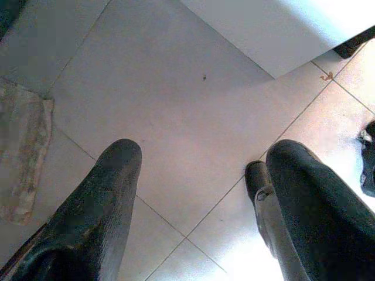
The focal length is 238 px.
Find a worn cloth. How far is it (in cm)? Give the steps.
Position in the image: (24, 152)
Edges: (26, 89), (26, 221)
Apparent size = 221 − 89 = 132 px
Real size ≈ 39.6 cm
Distance = focal length × real size / apparent size = 238 × 39.6 / 132 = 71.4 cm
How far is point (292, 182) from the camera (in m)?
0.083
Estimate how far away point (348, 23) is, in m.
0.241
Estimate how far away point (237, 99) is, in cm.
60.6
